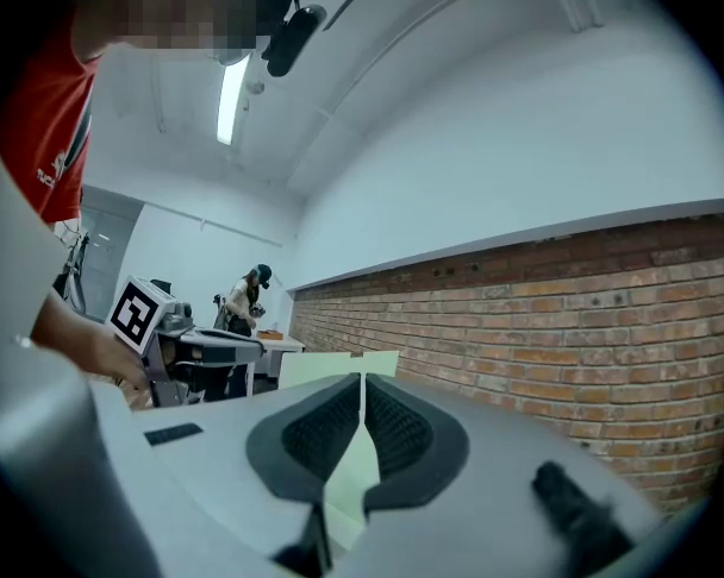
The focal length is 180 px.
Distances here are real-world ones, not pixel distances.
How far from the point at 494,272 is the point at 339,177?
6.719ft

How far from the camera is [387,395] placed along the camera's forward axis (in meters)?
0.08

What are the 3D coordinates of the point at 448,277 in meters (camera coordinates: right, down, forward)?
(0.418, -0.054, 0.822)

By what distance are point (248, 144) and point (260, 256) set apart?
1.77 m

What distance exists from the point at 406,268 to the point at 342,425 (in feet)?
3.37

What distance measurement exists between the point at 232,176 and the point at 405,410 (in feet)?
12.22

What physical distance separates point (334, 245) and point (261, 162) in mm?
2307

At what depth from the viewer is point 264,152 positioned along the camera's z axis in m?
2.18

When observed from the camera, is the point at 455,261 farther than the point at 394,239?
No

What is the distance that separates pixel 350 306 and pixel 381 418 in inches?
53.36

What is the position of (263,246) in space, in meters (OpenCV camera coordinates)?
(-1.611, -0.690, 2.695)

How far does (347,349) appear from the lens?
53.06 inches

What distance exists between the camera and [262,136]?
1883 millimetres

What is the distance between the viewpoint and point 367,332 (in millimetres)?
1202

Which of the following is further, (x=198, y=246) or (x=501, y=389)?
(x=198, y=246)

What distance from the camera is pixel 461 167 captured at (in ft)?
2.32

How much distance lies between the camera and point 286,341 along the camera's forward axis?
2.01m

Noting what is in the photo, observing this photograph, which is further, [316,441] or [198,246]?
[198,246]

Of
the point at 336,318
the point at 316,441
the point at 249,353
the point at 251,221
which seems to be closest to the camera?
the point at 316,441

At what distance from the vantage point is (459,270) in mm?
784

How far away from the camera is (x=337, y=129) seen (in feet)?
5.70

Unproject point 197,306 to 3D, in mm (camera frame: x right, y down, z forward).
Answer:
(-2337, 254, 2024)

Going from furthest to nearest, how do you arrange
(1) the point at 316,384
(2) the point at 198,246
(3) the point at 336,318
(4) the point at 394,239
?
(2) the point at 198,246 > (3) the point at 336,318 > (4) the point at 394,239 > (1) the point at 316,384
